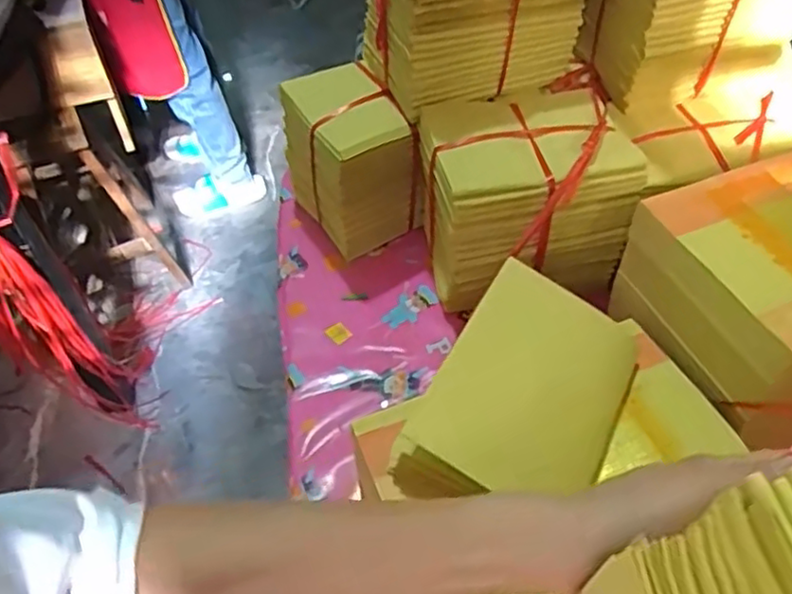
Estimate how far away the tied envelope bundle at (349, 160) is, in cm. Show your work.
Edge pixels: (349, 63), (349, 259)
True size ≈ 19.6 cm
Apparent size = 259 - 63 = 196 px
Focal length ≈ 660 px
Depth = focal length × true size / apparent size = 660 × 19.6 / 196 = 66.0 cm
